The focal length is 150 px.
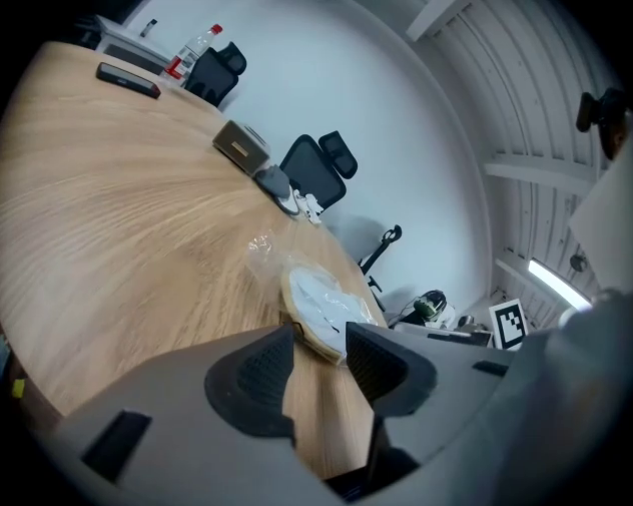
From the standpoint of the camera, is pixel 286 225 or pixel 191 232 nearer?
pixel 191 232

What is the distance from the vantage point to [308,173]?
3.060 feet

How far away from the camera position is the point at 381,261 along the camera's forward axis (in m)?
1.80

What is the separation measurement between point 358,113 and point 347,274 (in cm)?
152.1

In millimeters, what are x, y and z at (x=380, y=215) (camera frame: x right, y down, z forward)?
(692, -404, 1550)

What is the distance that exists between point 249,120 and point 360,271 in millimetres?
1652

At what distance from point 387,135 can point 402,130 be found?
0.601ft

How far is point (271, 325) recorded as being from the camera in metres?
0.13

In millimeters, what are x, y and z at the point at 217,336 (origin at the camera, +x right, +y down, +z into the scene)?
(-67, 57, 86)

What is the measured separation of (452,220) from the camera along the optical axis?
5.064ft

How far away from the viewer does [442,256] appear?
5.820 ft

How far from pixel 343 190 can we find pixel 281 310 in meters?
1.15

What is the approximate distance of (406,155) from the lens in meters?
1.25

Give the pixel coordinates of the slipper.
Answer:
(322, 303)

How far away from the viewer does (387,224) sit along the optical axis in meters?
1.60

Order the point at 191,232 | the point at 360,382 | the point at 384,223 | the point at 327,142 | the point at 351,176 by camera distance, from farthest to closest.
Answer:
1. the point at 384,223
2. the point at 351,176
3. the point at 327,142
4. the point at 191,232
5. the point at 360,382

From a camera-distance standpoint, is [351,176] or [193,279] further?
[351,176]

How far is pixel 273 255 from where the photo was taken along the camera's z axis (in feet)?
0.70
